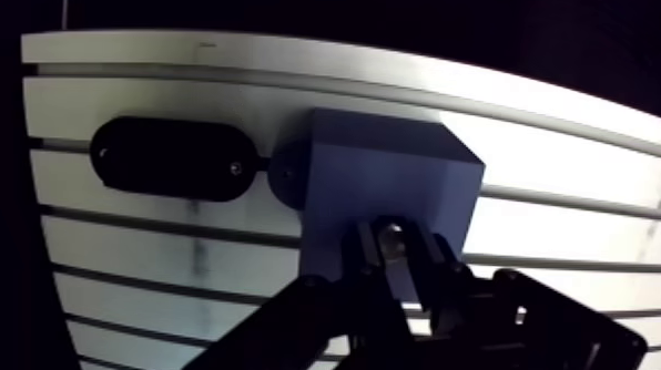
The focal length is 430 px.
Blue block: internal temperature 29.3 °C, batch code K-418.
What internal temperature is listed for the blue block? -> 29.3 °C
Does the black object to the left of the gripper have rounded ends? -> Yes, the black object has rounded ends.
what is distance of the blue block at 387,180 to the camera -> 0.175 metres.
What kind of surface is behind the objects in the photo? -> A pale slatted surface
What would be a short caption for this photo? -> Gripper at a blue block
